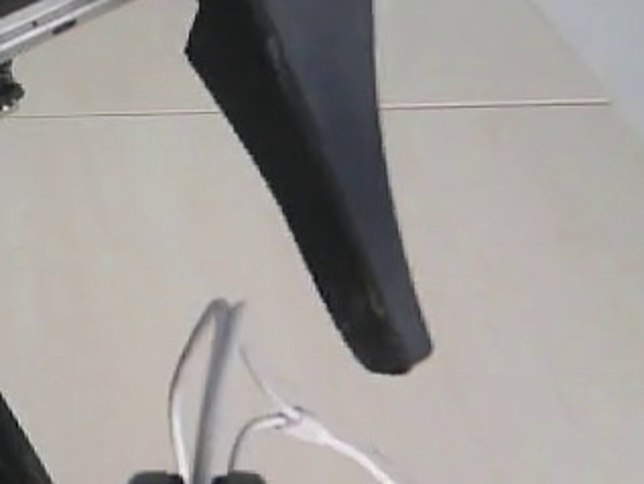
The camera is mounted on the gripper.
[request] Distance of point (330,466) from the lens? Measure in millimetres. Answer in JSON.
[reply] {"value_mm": 624}
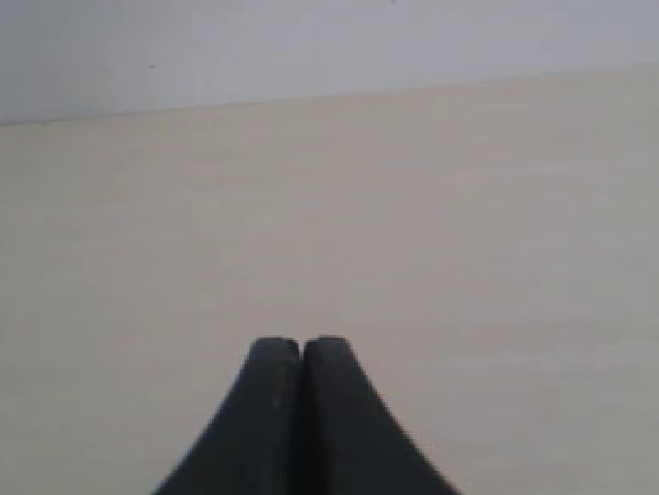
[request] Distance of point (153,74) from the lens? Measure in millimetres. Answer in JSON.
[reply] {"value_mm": 691}
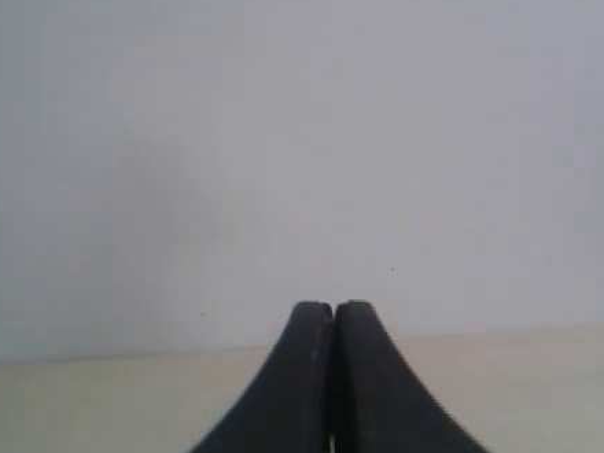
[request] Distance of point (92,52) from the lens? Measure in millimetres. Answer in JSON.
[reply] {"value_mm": 633}
